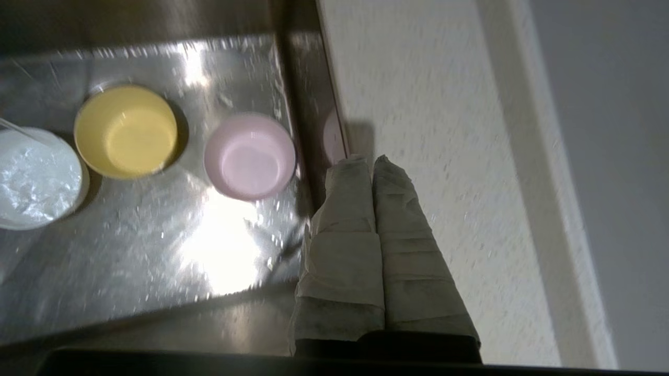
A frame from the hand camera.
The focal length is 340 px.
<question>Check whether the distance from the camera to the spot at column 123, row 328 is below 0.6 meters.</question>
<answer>yes</answer>
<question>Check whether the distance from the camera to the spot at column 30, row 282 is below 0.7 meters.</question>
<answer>yes</answer>
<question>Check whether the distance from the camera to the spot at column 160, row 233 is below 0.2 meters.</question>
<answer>no</answer>
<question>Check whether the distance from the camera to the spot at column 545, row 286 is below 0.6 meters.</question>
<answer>yes</answer>
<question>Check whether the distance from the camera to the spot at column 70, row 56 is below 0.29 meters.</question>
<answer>no</answer>
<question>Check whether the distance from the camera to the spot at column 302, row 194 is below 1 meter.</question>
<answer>yes</answer>
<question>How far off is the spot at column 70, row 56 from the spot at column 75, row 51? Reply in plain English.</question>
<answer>The real-world distance between the spot at column 75, row 51 and the spot at column 70, row 56 is approximately 0.012 meters.</answer>
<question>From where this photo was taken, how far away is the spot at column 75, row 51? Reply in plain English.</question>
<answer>The spot at column 75, row 51 sits 0.473 meters from the camera.</answer>
